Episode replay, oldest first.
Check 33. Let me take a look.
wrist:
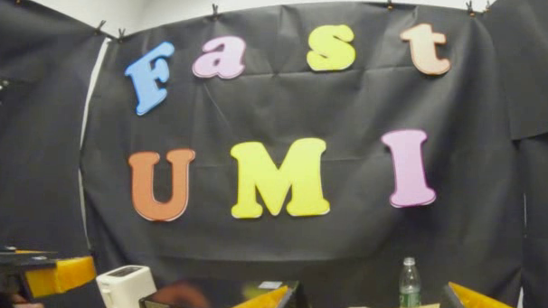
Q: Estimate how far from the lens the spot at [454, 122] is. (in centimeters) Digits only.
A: 92.1
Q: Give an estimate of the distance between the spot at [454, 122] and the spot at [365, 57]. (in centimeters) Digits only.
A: 47.7
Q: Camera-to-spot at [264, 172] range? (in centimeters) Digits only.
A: 107.3
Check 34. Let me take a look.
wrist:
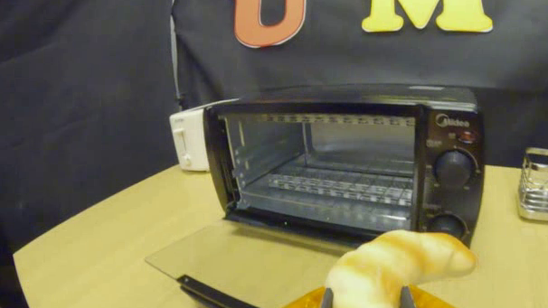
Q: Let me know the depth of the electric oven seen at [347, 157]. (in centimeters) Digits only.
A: 54.1
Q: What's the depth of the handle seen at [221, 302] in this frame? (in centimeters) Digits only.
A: 22.7
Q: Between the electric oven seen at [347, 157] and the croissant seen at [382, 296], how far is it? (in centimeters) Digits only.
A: 44.2
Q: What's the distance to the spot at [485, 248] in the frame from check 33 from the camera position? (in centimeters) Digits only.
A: 76.2
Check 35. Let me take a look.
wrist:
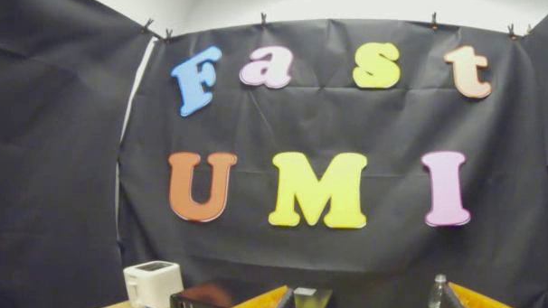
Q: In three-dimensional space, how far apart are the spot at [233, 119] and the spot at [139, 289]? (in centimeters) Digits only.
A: 82.7
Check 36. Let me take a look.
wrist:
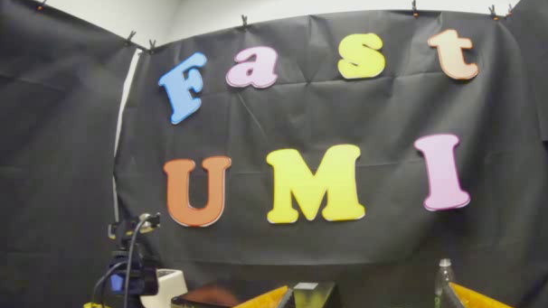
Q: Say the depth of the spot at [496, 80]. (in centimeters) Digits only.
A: 88.3
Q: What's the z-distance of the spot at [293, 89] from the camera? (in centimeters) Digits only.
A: 119.3
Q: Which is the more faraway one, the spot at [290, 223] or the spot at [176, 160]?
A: spot at [176, 160]
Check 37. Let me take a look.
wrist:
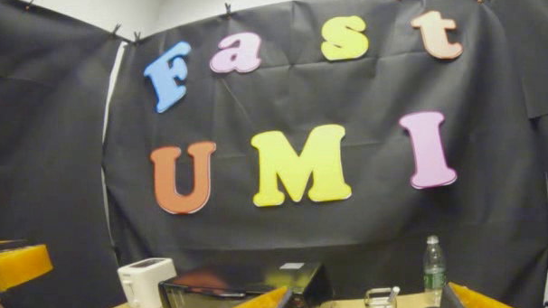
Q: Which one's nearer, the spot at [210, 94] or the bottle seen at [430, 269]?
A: bottle seen at [430, 269]
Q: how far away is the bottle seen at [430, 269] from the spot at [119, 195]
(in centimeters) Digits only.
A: 125.0
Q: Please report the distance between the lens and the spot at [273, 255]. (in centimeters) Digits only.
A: 99.0
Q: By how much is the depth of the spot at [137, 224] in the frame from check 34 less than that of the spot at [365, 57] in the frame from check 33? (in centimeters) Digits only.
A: 60.0
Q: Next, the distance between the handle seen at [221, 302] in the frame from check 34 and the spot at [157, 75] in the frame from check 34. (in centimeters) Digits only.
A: 101.7
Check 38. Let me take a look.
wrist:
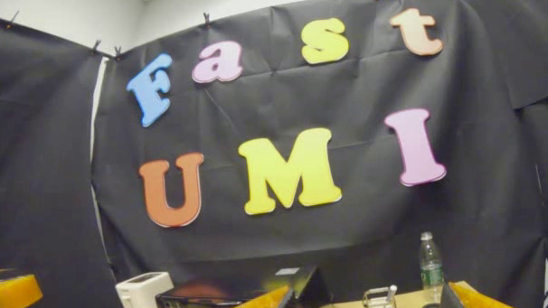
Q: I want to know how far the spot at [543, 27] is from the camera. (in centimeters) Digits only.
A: 54.7
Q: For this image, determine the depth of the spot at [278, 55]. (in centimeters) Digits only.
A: 121.3
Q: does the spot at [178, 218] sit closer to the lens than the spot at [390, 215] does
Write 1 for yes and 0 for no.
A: 0
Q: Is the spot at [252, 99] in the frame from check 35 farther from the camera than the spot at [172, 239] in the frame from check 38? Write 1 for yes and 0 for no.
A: 1
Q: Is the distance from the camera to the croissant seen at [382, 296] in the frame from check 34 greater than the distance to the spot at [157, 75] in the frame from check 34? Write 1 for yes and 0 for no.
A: 0
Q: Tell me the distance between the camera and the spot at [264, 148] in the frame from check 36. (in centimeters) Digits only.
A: 113.9
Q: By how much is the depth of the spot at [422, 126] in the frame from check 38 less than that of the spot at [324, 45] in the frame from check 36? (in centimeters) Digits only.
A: 30.6
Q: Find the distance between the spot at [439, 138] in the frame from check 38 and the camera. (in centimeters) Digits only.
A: 90.3
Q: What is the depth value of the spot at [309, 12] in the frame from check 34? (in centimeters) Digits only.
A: 76.9
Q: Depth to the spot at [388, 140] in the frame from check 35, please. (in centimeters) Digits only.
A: 104.4
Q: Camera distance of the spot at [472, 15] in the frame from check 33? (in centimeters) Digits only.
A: 103.3
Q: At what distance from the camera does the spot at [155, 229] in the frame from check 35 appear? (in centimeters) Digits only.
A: 113.0
